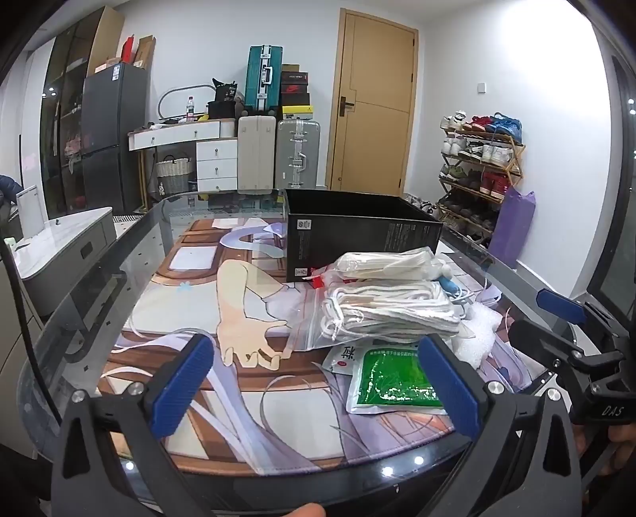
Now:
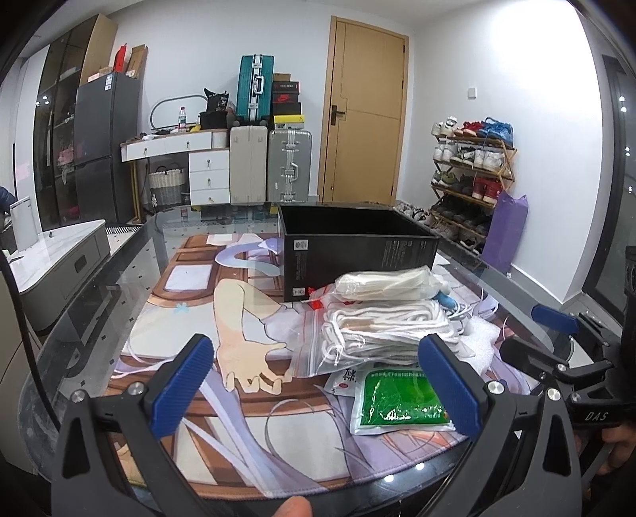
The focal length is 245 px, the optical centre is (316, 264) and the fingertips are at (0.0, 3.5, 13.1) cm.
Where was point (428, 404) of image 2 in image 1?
[427, 386]
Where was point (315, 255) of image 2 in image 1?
[318, 236]
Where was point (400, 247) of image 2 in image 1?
[403, 231]
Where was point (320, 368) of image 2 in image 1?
[318, 342]
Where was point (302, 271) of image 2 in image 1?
[305, 251]
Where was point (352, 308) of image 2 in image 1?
[353, 286]
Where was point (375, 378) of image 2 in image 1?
[374, 357]
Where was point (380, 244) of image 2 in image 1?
[383, 227]
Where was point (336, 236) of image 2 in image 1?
[340, 217]
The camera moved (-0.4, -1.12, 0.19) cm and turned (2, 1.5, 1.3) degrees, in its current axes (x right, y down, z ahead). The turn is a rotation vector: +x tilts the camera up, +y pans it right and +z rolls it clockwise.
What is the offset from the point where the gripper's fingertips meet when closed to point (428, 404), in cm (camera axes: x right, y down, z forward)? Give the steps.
Match in image 1: (427, 386)
Lens distortion: too large to triangulate
Depth by eye: about 13.2 cm
Right of the camera: about 7.5 cm
Down from the camera: about 9.4 cm
Offset = (right, down, depth) - fingertips = (7.5, 9.4, 13.2) - (0.0, 3.5, 13.1) = (7.5, 5.9, 0.1) cm
If I closed now, would that point be between the fingertips? no
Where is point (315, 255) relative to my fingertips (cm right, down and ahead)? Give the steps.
Match in image 1: (318, 236)
Lens distortion: too large to triangulate
Depth by eye: about 24.6 cm
Right of the camera = (x - centre x) * depth / focal length = (315 - 316) * 24.6 / 245 = -0.1 cm
Down from the camera = (y - centre y) * depth / focal length = (255 - 264) * 24.6 / 245 = -0.9 cm
Offset = (right, down, depth) - fingertips = (-0.1, -0.9, 24.6) - (0.0, 3.5, 13.1) = (-0.1, -4.4, 11.5) cm
If I closed now, would that point be between the fingertips? no
